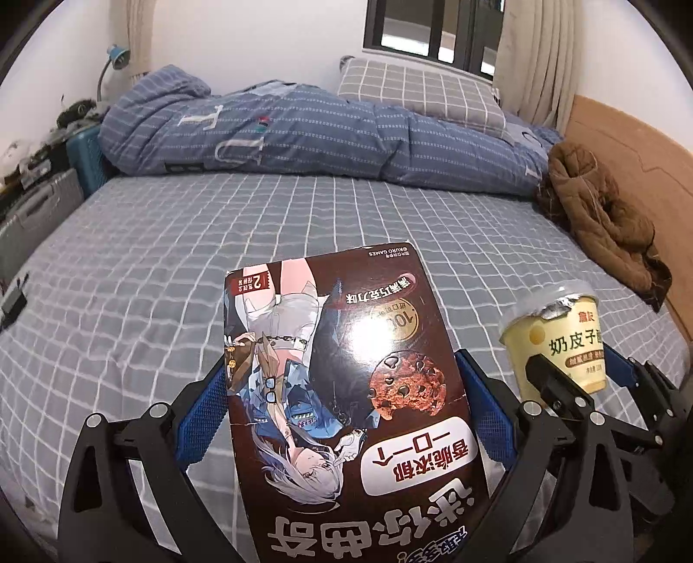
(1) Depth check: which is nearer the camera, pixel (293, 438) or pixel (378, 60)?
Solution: Pixel (293, 438)
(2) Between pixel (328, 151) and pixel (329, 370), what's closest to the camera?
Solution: Pixel (329, 370)
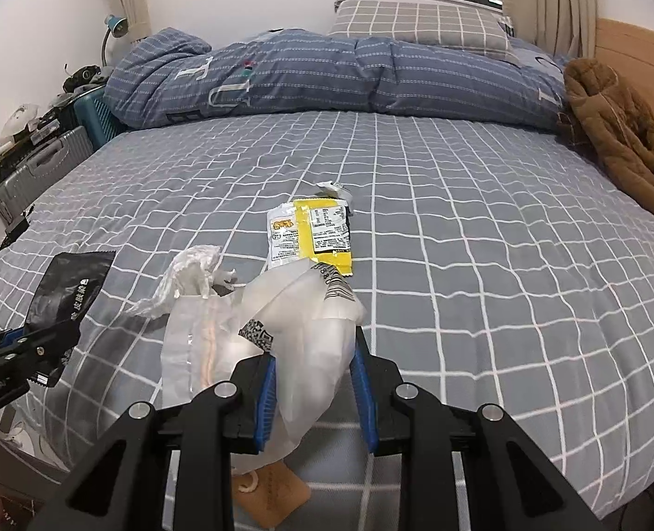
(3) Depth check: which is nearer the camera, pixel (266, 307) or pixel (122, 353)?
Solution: Pixel (266, 307)
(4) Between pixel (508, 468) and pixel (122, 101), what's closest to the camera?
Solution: Pixel (508, 468)
